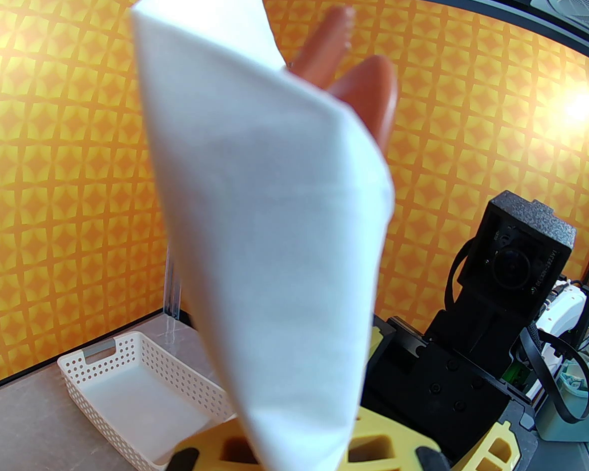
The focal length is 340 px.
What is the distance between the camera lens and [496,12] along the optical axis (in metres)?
1.54

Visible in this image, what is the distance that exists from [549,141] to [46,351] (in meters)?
1.14

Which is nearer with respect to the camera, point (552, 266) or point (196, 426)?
point (552, 266)

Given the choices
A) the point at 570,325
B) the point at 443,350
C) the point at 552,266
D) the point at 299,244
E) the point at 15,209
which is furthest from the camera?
the point at 15,209

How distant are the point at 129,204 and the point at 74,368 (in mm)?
384

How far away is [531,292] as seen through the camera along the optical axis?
0.11m

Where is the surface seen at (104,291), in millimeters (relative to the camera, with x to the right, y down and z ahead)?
(-439, 129, 673)

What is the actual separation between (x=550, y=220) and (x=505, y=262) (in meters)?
0.03

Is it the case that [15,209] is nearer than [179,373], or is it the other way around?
[15,209]

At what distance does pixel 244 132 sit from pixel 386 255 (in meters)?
0.68

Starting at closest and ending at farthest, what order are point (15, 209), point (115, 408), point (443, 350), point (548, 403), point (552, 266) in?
point (552, 266) < point (443, 350) < point (15, 209) < point (115, 408) < point (548, 403)

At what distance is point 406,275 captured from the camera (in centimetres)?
67.7

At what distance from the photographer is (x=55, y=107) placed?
1.443 ft

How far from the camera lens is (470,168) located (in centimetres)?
59.7

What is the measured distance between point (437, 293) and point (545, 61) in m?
0.58

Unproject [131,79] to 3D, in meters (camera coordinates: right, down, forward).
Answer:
(-0.340, -0.325, 0.579)

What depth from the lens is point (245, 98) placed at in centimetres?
4.0

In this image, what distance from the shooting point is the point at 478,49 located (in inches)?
21.38

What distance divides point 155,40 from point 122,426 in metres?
0.60

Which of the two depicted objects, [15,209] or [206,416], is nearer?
[15,209]

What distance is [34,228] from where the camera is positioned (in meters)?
0.47

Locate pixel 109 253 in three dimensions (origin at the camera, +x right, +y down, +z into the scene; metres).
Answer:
(-0.416, 0.040, 0.667)

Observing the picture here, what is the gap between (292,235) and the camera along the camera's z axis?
0.04 m
